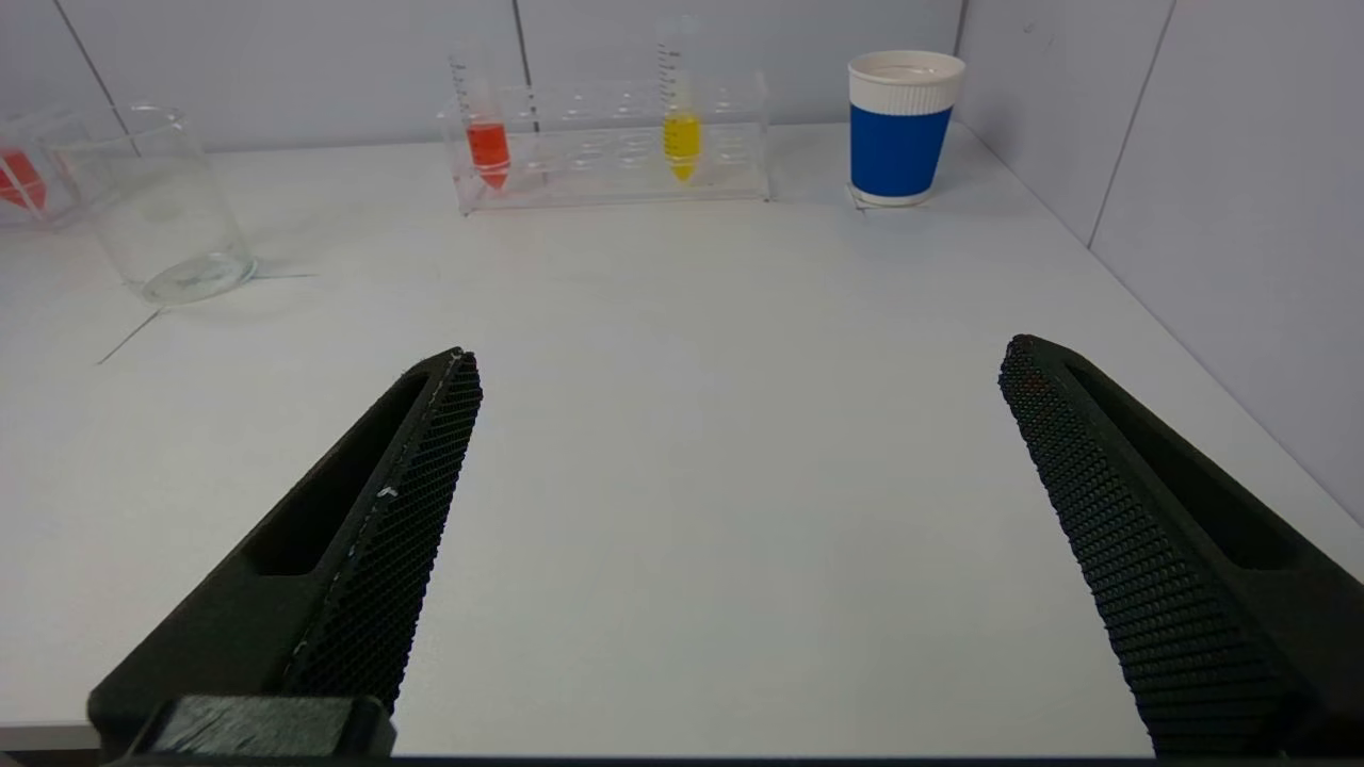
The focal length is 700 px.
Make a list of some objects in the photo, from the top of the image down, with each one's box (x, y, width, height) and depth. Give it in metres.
tube with yellow liquid: [656, 16, 46, 168], 0.499 m
tube with red liquid: [450, 42, 60, 148], 0.507 m
blue white paper cup: [848, 51, 117, 155], 0.448 m
clear test tube rack: [439, 72, 331, 144], 0.632 m
clear glass beaker: [50, 103, 206, 203], 0.402 m

